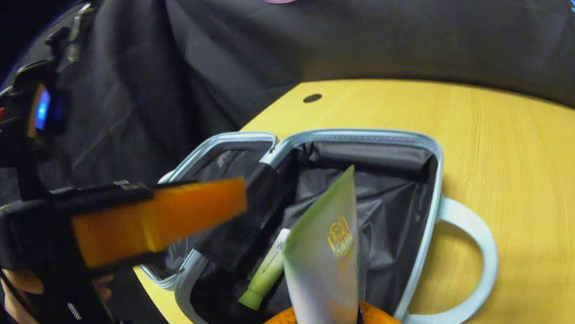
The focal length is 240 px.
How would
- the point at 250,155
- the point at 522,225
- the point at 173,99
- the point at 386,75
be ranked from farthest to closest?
the point at 173,99
the point at 386,75
the point at 250,155
the point at 522,225

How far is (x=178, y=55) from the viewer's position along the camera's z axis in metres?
0.776

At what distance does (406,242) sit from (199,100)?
0.872 m

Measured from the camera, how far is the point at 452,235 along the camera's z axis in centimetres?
22.3

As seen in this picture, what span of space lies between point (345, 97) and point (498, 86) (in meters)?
0.421

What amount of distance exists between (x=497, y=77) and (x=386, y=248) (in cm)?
56.0

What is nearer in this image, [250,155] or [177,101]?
[250,155]

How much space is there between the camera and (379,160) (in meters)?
0.332

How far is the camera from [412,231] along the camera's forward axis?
0.255 m

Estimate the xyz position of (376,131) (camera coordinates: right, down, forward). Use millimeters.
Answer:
(127, -54, 326)

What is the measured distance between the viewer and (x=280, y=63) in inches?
29.05

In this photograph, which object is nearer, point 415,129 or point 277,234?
point 277,234

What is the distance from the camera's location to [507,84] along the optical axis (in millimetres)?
368

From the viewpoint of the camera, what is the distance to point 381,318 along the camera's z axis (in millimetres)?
94

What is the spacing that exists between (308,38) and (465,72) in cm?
43.6

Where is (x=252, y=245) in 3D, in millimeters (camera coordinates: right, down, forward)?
(-55, 134, 321)

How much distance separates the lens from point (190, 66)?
846mm
